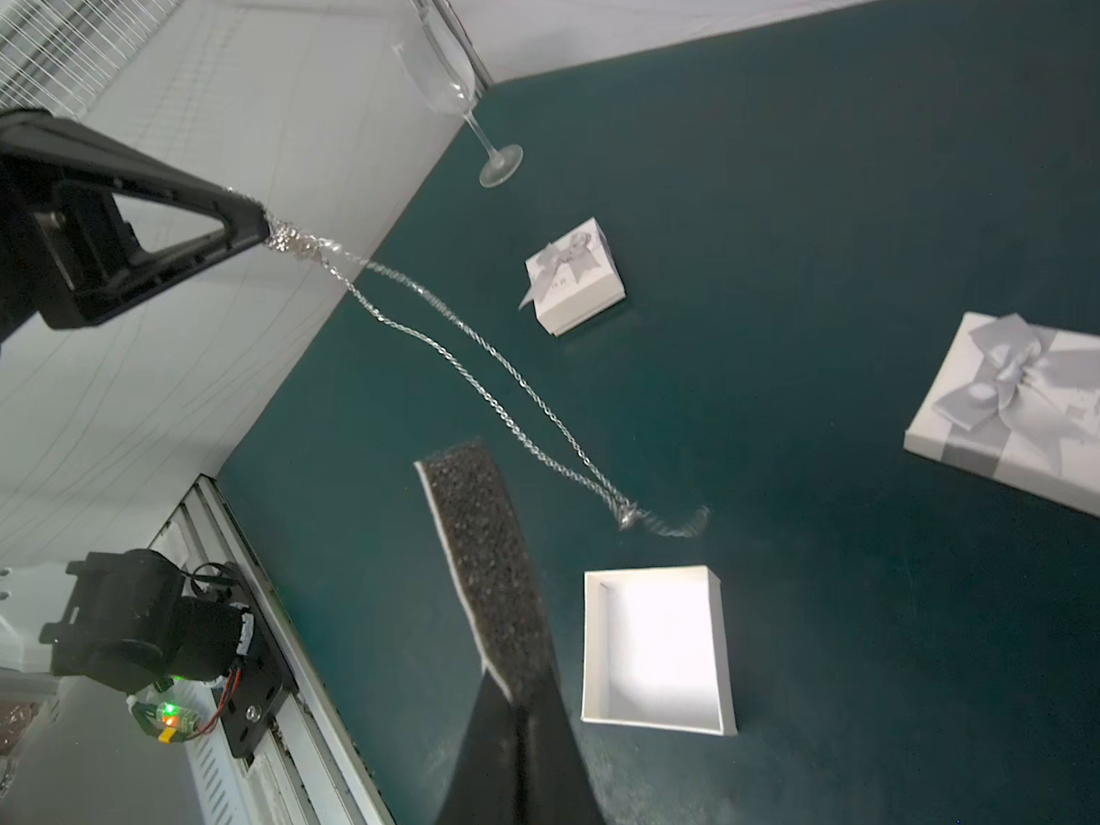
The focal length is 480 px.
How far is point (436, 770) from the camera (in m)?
0.31
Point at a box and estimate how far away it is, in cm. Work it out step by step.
Pixel: (1038, 404)
Opposite edges: (1011, 485), (1063, 331)
Apparent size = sqrt((1063 - 1011)^2 + (485 - 331)^2) = 163 px
Real size: about 7.5 cm
Depth = focal length * real size / apparent size = 480 * 7.5 / 163 = 22.1 cm
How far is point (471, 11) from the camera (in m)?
0.71
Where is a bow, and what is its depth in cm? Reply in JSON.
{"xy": [575, 255], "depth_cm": 43.6}
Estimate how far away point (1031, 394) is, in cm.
22.8
